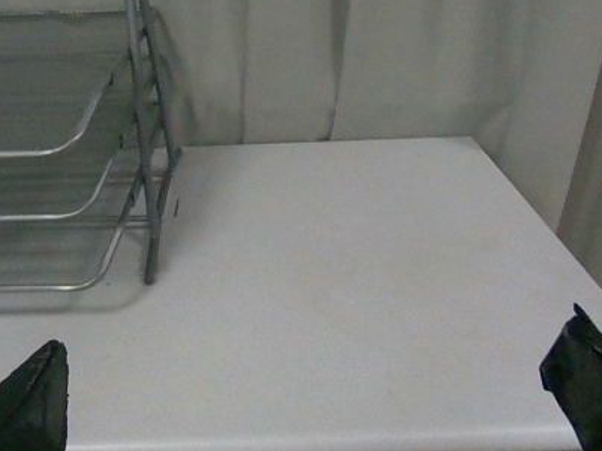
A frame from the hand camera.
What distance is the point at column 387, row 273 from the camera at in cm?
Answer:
About 57.6 cm from the camera.
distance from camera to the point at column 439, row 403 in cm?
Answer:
The depth is 44.2 cm.
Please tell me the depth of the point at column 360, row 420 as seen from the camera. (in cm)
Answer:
It's 42.6 cm away.
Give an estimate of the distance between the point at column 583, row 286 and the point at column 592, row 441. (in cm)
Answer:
The distance is about 51.5 cm.
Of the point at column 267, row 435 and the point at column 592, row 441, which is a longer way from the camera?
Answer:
Looks like the point at column 267, row 435.
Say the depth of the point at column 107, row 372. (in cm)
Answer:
Its depth is about 45.4 cm.
